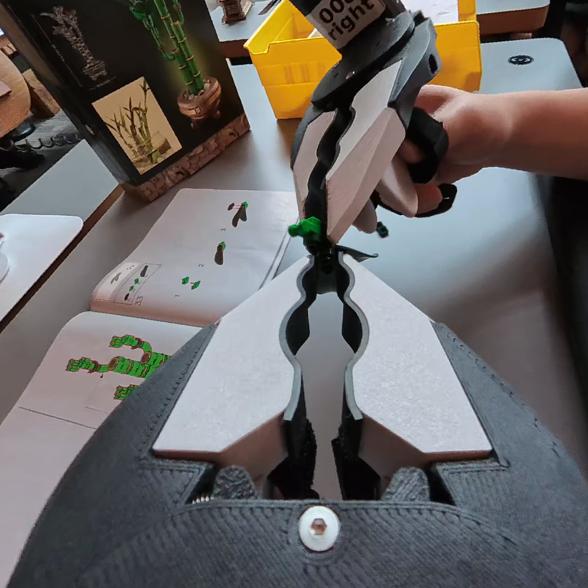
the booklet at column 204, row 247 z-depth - 38.7 centimetres
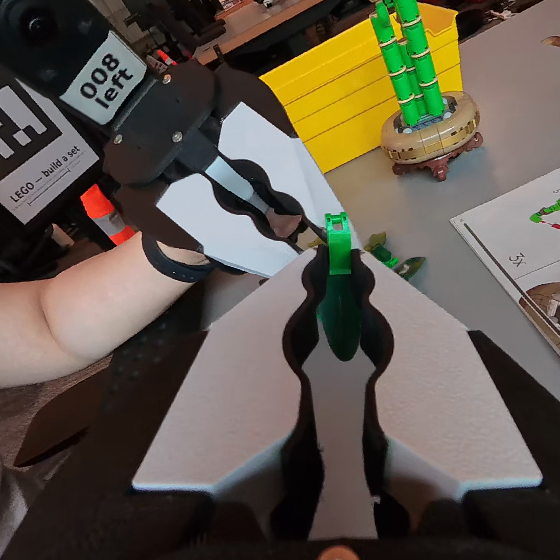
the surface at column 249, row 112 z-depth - 19.7 centimetres
